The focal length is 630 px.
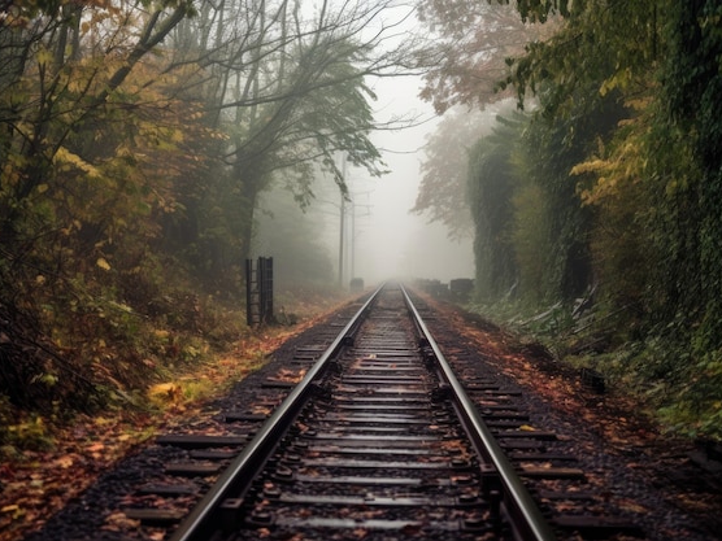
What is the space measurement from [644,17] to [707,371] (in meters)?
3.74

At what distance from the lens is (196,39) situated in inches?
679

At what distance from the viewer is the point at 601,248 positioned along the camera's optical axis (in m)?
11.6

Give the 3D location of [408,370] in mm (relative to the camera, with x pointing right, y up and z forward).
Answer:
(661, -1399, 8855)

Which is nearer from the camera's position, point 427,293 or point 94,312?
point 94,312

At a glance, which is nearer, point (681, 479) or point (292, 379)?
point (681, 479)

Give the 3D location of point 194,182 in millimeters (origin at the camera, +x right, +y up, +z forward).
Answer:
(-4625, 2446, 17390)

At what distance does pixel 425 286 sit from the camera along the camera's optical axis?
4240 cm

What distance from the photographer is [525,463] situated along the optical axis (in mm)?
4865

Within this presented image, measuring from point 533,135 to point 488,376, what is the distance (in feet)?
29.9

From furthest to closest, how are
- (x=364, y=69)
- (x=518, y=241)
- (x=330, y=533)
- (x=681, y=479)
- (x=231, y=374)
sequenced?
(x=518, y=241)
(x=364, y=69)
(x=231, y=374)
(x=681, y=479)
(x=330, y=533)

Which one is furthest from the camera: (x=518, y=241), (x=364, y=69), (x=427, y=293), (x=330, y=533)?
(x=427, y=293)

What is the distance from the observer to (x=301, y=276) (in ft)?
133

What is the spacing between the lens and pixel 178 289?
45.9ft

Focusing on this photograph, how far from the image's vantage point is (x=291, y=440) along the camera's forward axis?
17.1 feet

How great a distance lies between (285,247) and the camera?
128ft

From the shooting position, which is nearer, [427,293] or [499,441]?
[499,441]

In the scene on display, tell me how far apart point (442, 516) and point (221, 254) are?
17.8 metres

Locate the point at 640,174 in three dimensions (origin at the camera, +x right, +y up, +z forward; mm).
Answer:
(3555, 1222, 8122)

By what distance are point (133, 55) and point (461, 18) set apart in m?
13.1

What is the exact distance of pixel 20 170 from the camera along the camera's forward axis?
7.70 metres

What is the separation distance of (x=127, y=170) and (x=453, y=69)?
11.8 meters

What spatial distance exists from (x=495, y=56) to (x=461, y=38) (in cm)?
131
